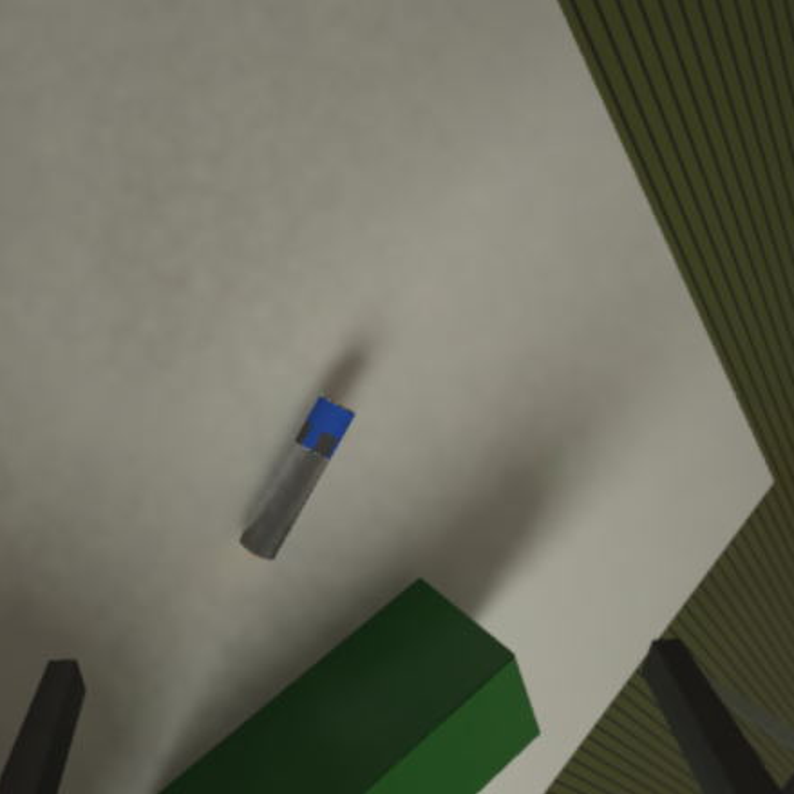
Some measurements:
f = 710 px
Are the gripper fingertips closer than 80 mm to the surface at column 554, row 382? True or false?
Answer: false
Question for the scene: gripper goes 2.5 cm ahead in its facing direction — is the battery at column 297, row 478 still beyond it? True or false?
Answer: true
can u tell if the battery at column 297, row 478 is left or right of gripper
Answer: left
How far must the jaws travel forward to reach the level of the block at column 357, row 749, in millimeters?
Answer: around 28 mm
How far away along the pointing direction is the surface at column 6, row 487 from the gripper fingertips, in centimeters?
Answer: around 3.6 cm
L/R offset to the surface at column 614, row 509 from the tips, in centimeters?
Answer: 11.3 cm right
